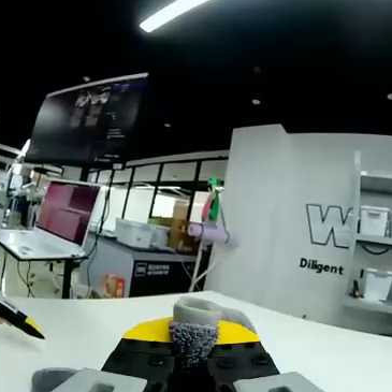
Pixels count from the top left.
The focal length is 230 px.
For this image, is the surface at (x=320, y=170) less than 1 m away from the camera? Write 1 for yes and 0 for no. 0
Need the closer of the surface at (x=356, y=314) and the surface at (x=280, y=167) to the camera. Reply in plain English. The surface at (x=356, y=314), I think.
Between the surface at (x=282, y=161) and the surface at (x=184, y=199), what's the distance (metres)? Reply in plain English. I'd say 2.23 m.
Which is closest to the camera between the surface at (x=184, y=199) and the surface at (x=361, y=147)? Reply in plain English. Should be the surface at (x=361, y=147).
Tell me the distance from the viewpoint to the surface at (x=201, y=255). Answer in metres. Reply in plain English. Its depth is about 2.85 m.
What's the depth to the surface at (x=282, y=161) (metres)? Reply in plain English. 2.72 m or so.
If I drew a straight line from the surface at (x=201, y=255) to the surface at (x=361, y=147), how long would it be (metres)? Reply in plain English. It's about 2.47 m.
